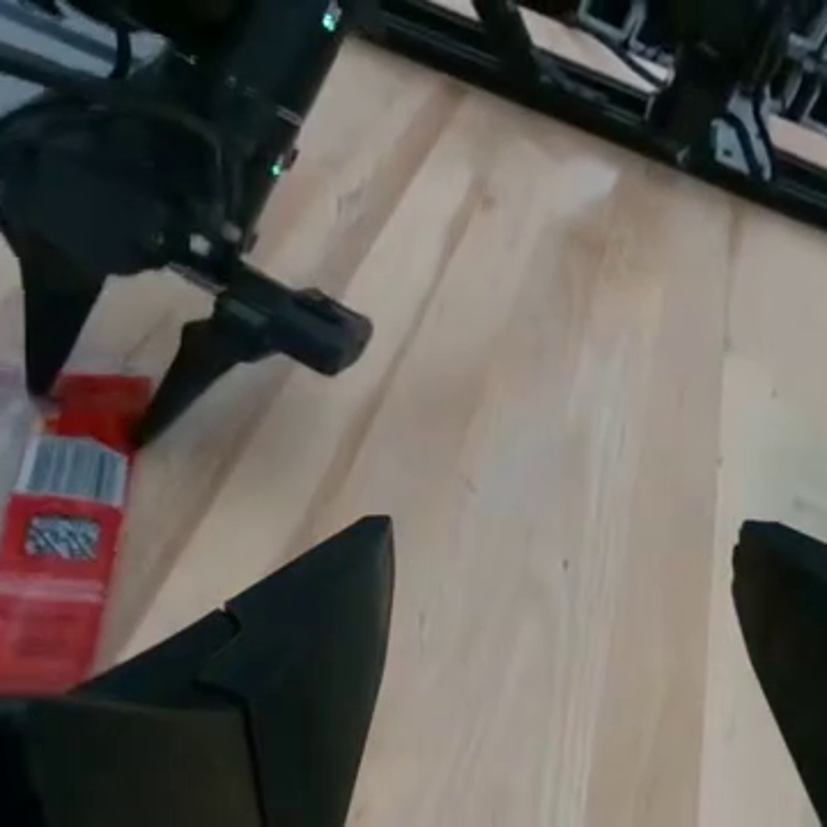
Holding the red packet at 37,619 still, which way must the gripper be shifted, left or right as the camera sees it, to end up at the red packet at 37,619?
Left.

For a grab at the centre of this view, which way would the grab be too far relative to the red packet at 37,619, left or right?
Right.

